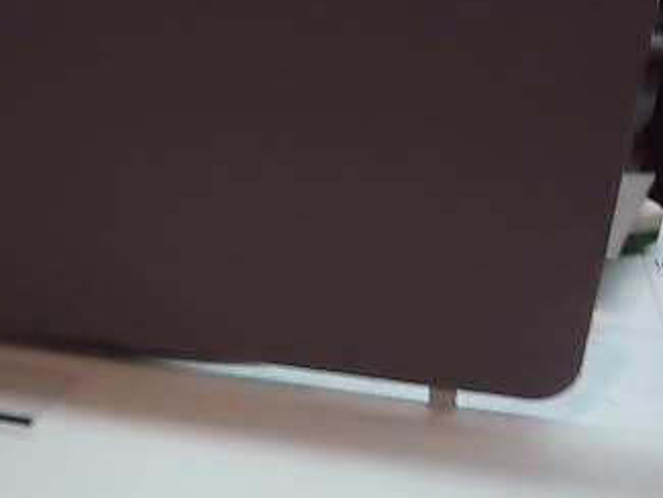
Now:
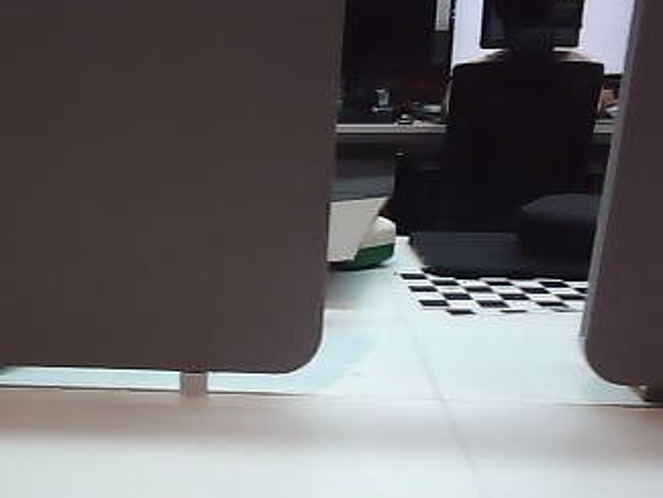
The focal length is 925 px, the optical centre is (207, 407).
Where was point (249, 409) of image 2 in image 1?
[498, 433]
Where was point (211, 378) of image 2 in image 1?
[460, 394]
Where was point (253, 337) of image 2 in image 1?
[511, 365]
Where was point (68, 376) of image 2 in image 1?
[321, 375]
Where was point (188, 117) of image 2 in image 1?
[475, 155]
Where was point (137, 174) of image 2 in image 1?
[416, 205]
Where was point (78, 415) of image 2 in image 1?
[333, 424]
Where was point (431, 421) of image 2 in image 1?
out of view
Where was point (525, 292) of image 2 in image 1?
out of view
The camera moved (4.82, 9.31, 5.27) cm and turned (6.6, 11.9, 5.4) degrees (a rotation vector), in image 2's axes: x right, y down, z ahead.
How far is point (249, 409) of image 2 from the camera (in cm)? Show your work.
Same point in image 1: (498, 433)
Lens distortion: small
Corrected for the turn = (498, 433) rotated by (-6.6, -11.9, -5.4) degrees = (305, 519)
Disparity in y = 519 - 409 = 110 px
Pixels from centre = 519 - 407 = 112 px
Depth = (focal length × move down - pixels from centre × move ahead) / disparity = (925 × 9.31 - 112 × 5.27) / 110 = (8611.75 - 590.24) / 110 = 8021.51 / 110 = 72.9 cm
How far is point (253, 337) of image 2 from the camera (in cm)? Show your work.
Same point in image 1: (511, 365)
Lens distortion: small
Corrected for the turn = (511, 365) rotated by (-6.6, -11.9, -5.4) degrees = (309, 453)
Disparity in y = 453 - 337 = 116 px
Pixels from centre = 453 - 407 = 46 px
Depth = (focal length × move down - pixels from centre × move ahead) / disparity = (925 × 9.31 - 46 × 5.27) / 116 = (8611.75 - 242.42) / 116 = 8369.33 / 116 = 72.1 cm
